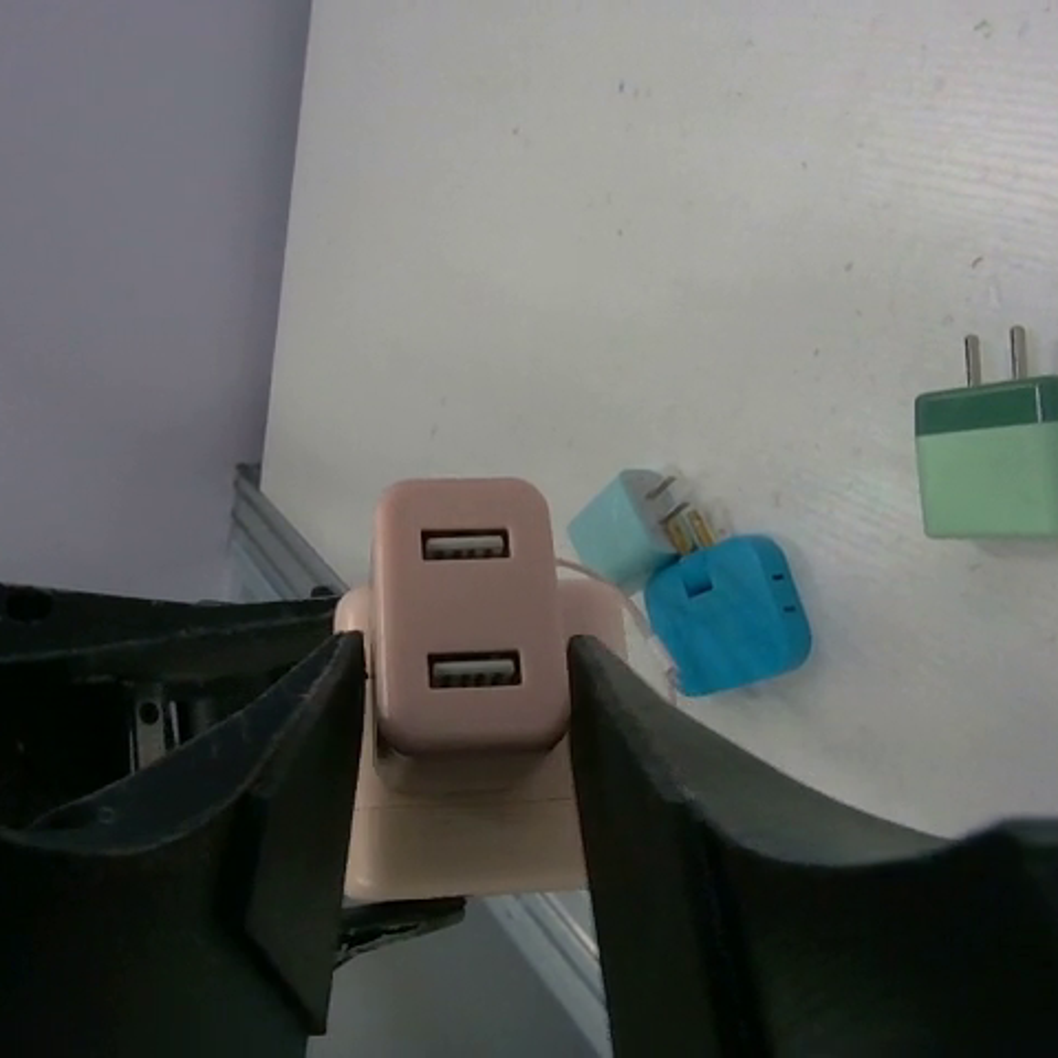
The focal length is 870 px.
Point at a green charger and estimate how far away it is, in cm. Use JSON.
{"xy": [1008, 450], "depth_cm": 24.1}
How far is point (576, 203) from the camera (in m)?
0.414
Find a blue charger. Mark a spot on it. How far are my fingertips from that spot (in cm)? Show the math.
Where the fingertips would meet: at (465, 647), depth ≈ 14.9 cm
Blue charger: at (728, 618), depth ≈ 33.9 cm
Forward = object depth − fingertip depth = 33.9 − 14.9 = 19.0 cm
Right of the fingertips ≈ 10.1 cm
Down from the fingertips ≈ 1.2 cm
Total distance = √(forward² + right² + down²) = √(19.0² + 10.1² + 1.2²) = 21.6 cm
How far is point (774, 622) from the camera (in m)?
0.323
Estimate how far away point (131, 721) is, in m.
0.210
